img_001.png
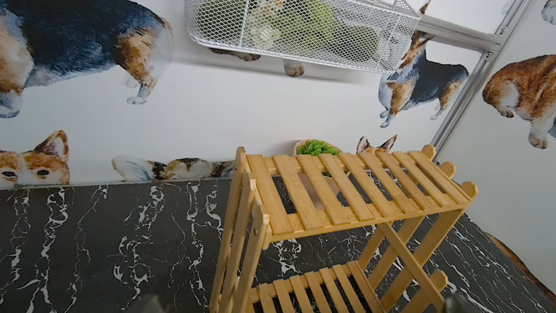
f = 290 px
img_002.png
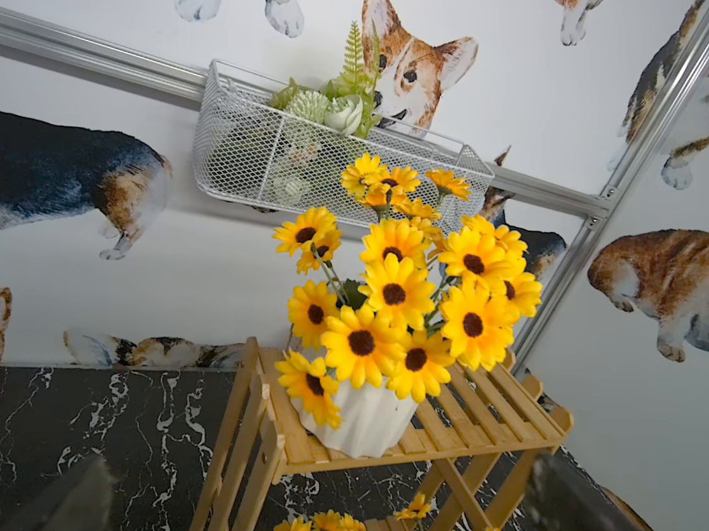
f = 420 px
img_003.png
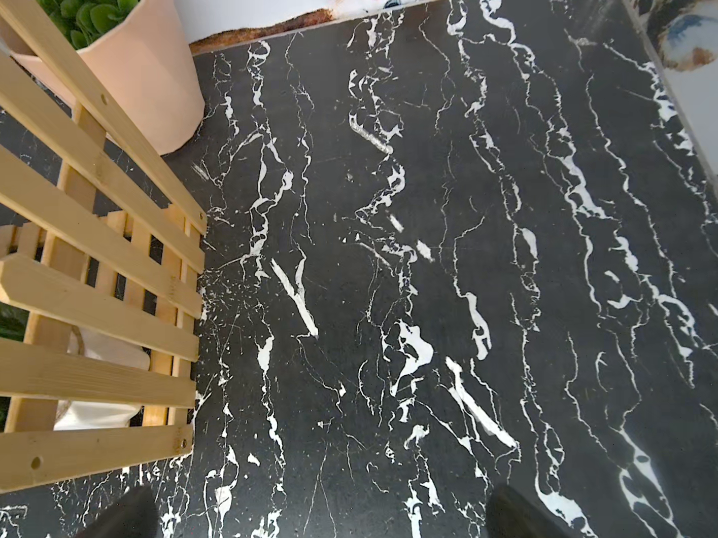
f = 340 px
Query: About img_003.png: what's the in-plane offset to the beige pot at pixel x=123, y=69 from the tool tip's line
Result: Left by 15.9 cm, up by 12.5 cm
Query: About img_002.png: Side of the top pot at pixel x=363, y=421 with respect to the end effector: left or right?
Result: Right
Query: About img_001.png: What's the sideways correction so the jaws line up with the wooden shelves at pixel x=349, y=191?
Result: Right by 5.0 cm
